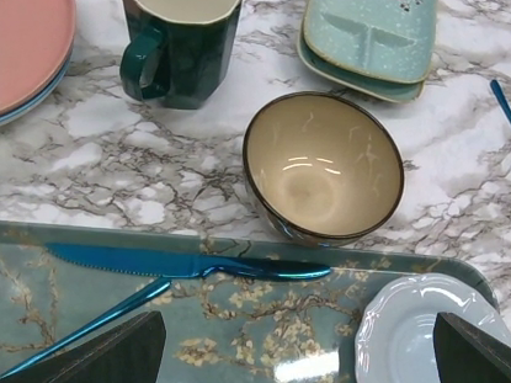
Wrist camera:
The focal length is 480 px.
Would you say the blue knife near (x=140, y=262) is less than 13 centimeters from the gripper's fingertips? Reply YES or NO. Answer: NO
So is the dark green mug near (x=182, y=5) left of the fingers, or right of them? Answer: The dark green mug near (x=182, y=5)? left.
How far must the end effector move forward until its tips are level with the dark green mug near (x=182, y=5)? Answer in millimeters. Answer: Looks like 270 millimeters.
